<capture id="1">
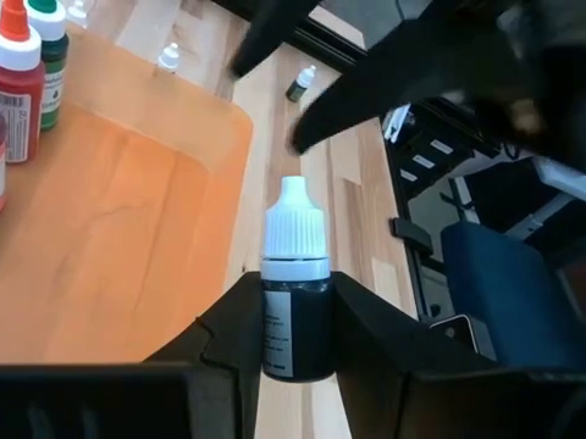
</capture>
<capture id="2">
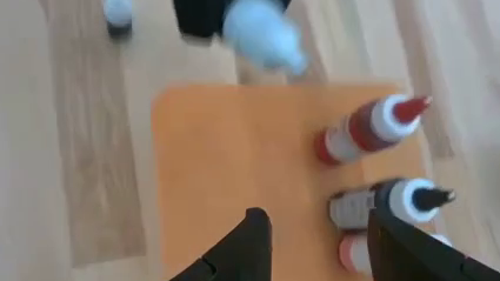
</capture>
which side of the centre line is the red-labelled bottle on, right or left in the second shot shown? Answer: right
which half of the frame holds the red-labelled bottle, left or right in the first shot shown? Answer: left
